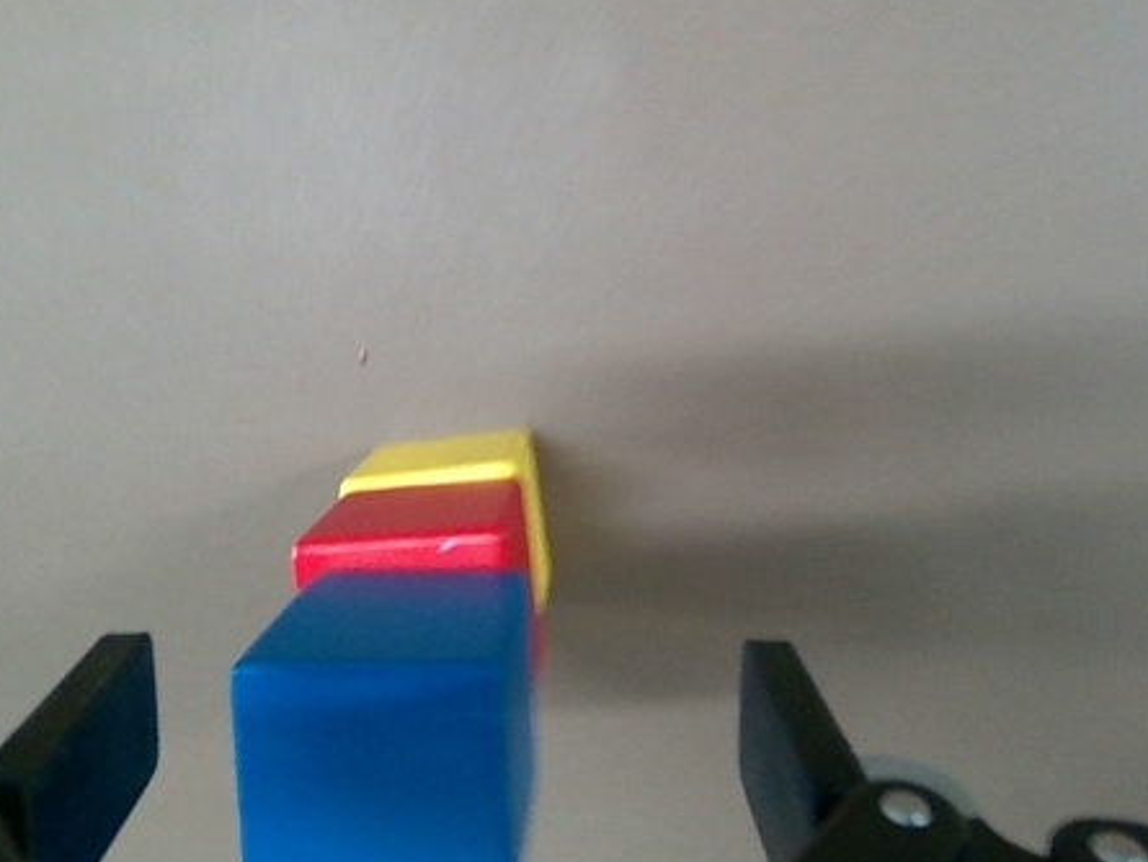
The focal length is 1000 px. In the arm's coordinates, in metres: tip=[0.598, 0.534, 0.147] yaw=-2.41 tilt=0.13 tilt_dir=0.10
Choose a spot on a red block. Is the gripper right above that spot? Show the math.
Red block: pixel (416, 530)
Where the gripper would land: (469, 643)
Error right in the picture ≈ -0.019 m
Error up in the picture ≈ 0.007 m
Picture right, in the arm's axes = (cos(yaw), sin(yaw)) = (cos(-2.41), sin(-2.41)) = (-0.744, -0.668)
Picture up, in the arm's axes = (-sin(yaw), cos(yaw)) = (0.668, -0.744)
Move = error right × picture right + error up × picture up = -0.019 × (-0.744, -0.668) + 0.007 × (0.668, -0.744) = (0.019, 0.007) m
Target = tip + move = (0.598, 0.534) + (0.019, 0.007) = (0.617, 0.541) m
Distance to move = √(0.019² + 0.007²) = 0.02025 m
Lined up (within 0.02 m)? 0.02025 ≥ 0.02, so no
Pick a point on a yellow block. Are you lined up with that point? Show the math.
Yellow block: pixel (450, 458)
Where the gripper would land: (469, 643)
Error right in the picture ≈ -0.023 m
Error up in the picture ≈ 0.011 m
Picture right, in the arm's axes = (cos(yaw), sin(yaw)) = (cos(-2.41), sin(-2.41)) = (-0.744, -0.668)
Picture up, in the arm's axes = (-sin(yaw), cos(yaw)) = (0.668, -0.744)
Move = error right × picture right + error up × picture up = -0.023 × (-0.744, -0.668) + 0.011 × (0.668, -0.744) = (0.024, 0.007) m
Target = tip + move = (0.598, 0.534) + (0.024, 0.007) = (0.622, 0.541) m
Distance to move = √(0.024² + 0.007²) = 0.025 m
Lined up (within 0.02 m)? 0.025 ≥ 0.02, so no
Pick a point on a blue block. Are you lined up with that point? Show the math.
Blue block: pixel (383, 739)
Where the gripper would land: (469, 643)
Error right in the picture ≈ -0.013 m
Error up in the picture ≈ -0.013 m
Picture right, in the arm's axes = (cos(yaw), sin(yaw)) = (cos(-2.41), sin(-2.41)) = (-0.744, -0.668)
Picture up, in the arm's axes = (-sin(yaw), cos(yaw)) = (0.668, -0.744)
Move = error right × picture right + error up × picture up = -0.013 × (-0.744, -0.668) + (-0.013) × (0.668, -0.744) = (0.001, 0.018) m
Target = tip + move = (0.598, 0.534) + (0.001, 0.018) = (0.599, 0.552) m
Distance to move = √(0.001² + 0.018²) = 0.018 m
Lined up (within 0.02 m)? 0.018 < 0.02, so yes
